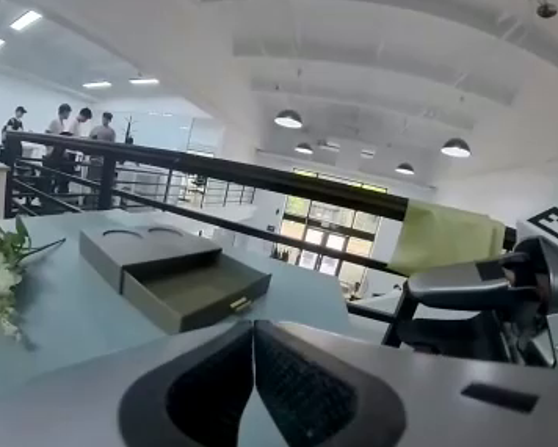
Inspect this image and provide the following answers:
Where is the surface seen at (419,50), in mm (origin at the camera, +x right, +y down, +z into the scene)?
(2360, -2730, 3075)

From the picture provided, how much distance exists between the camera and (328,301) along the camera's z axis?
0.491 m

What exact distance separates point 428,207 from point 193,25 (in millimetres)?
3948

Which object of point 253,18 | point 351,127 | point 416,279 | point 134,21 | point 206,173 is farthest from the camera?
point 351,127

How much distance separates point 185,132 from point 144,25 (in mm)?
2933

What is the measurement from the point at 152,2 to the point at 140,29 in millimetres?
421

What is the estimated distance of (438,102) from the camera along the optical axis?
413.1cm

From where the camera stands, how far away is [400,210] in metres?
0.721

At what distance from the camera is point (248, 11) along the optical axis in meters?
2.934

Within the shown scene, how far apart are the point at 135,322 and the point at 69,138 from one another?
138.0cm

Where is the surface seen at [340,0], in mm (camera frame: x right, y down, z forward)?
(962, -3064, 2516)

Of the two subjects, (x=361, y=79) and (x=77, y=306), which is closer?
(x=77, y=306)

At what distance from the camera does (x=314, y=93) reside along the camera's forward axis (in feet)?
15.651

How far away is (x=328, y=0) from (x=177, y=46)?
224.6 cm

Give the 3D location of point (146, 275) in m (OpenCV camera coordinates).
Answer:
(-0.207, 0.085, 0.337)

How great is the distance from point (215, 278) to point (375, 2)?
12.217 feet

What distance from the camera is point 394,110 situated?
4.532m

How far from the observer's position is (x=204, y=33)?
303.4 cm

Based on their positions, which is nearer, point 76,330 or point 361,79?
point 76,330

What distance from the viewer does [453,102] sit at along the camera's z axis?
12.988 feet

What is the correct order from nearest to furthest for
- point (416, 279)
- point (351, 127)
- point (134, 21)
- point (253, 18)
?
point (416, 279) → point (134, 21) → point (253, 18) → point (351, 127)

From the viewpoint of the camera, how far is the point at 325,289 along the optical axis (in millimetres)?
560
